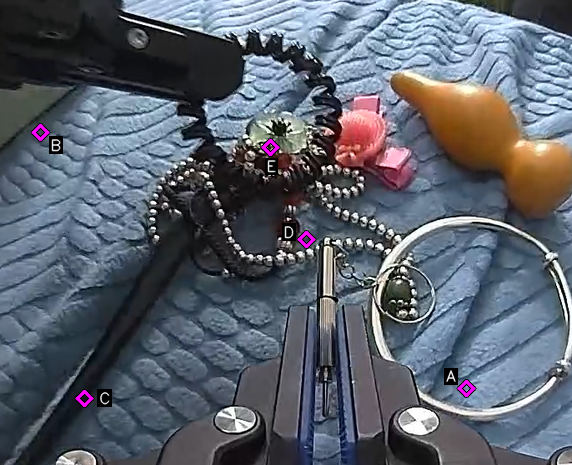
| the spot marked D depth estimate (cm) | 17.1 |
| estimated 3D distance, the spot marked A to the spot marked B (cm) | 22.5 |
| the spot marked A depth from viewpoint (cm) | 13.3 |
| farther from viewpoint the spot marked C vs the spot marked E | spot marked E |
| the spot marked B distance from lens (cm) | 23.8 |
